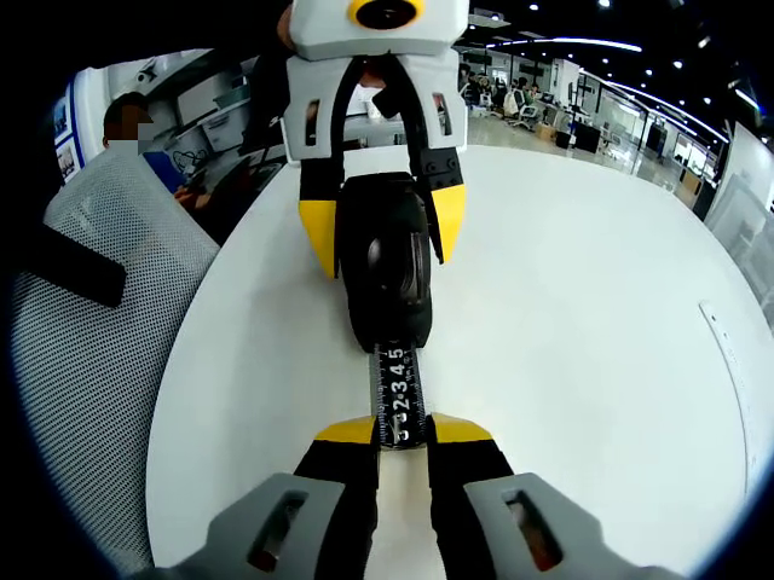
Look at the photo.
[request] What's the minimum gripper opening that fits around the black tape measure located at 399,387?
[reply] 23 mm
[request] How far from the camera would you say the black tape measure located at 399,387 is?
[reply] About 127 mm.
